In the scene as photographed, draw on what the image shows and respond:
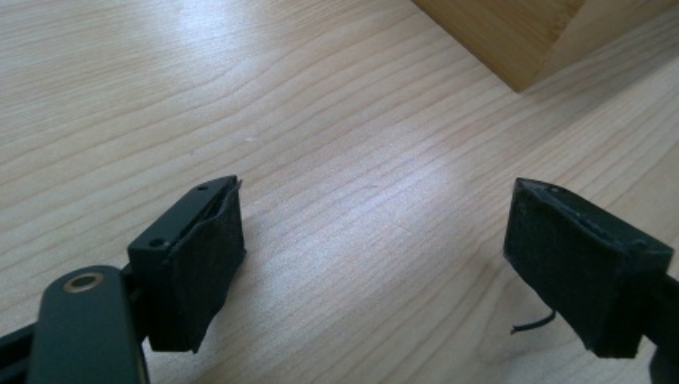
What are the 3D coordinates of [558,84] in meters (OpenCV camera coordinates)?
(0.092, -0.046, 0.145)

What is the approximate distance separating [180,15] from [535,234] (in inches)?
6.25

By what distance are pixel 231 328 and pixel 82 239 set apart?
5.3 centimetres

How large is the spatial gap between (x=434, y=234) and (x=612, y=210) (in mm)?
65

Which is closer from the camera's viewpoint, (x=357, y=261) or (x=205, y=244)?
(x=205, y=244)

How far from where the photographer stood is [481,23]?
0.458 feet

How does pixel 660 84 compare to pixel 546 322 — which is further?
pixel 660 84

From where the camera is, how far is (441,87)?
5.51 inches

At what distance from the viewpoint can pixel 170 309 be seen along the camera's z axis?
0.063 metres

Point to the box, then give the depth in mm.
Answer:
(513, 31), 129 mm

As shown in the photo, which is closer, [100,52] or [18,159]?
[18,159]

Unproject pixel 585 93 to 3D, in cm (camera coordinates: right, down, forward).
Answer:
(10.2, -4.1, 14.4)

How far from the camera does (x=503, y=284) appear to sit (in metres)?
0.104

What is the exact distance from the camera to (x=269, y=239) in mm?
106

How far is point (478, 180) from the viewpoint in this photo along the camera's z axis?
12.1cm

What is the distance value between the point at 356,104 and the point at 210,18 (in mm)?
77

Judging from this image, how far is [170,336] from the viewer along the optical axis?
6.5 centimetres

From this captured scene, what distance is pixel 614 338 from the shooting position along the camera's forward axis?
64 mm
